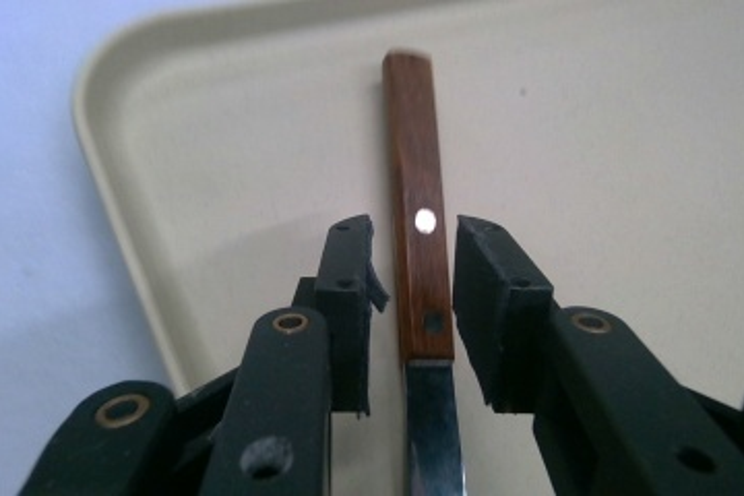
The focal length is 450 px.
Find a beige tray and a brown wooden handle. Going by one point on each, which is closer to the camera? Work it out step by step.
Beige tray: pixel (621, 106), depth ≈ 18.3 cm
Brown wooden handle: pixel (418, 193), depth ≈ 11.9 cm
Comparison: 11.9 < 18.3
Closer to the camera: brown wooden handle
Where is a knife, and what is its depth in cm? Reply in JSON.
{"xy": [437, 476], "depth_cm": 9.2}
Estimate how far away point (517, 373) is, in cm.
7.7
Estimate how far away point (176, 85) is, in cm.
13.3
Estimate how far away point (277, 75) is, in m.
0.144
